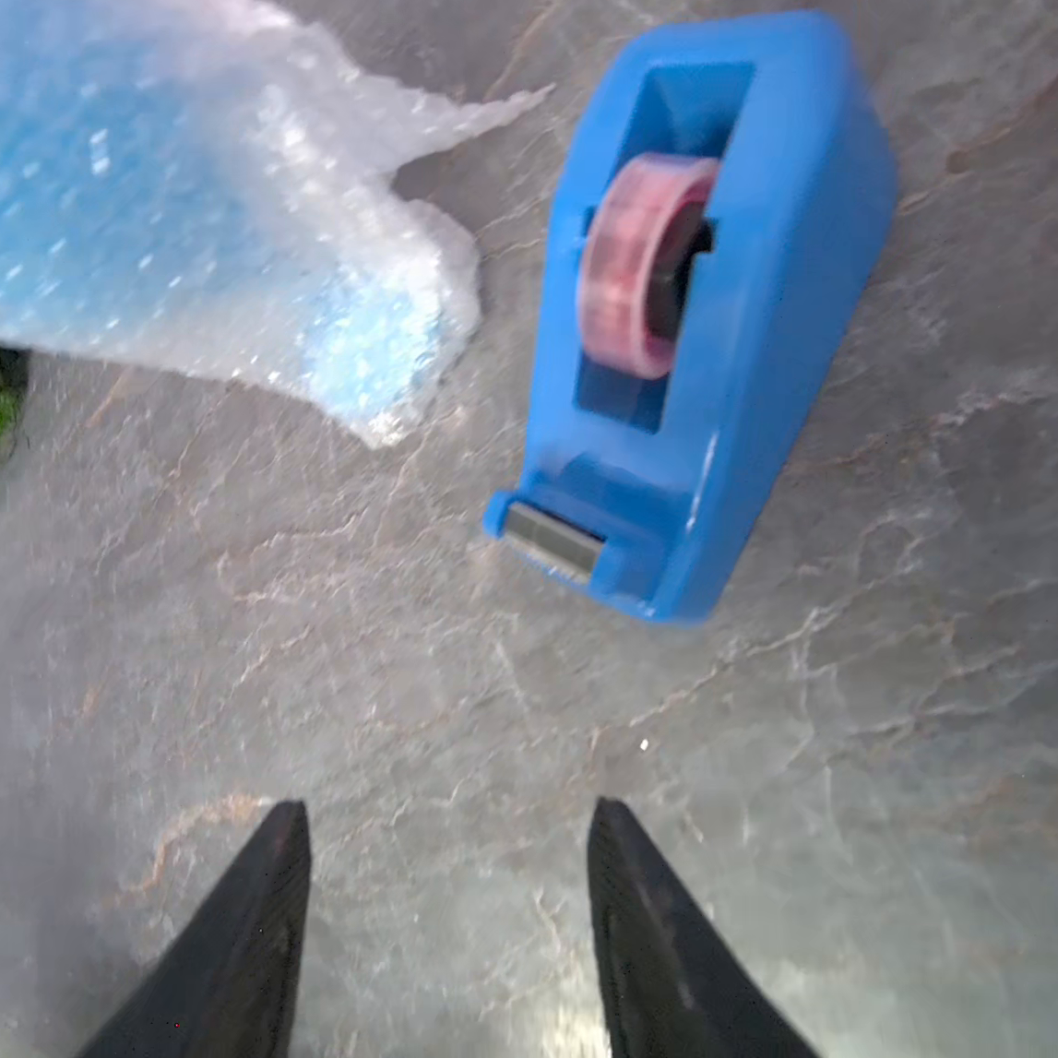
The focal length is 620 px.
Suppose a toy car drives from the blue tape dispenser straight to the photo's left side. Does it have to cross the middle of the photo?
yes

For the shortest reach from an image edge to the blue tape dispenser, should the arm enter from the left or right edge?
right

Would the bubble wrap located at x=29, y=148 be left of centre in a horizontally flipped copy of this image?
no

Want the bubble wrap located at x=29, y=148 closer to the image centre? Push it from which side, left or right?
left

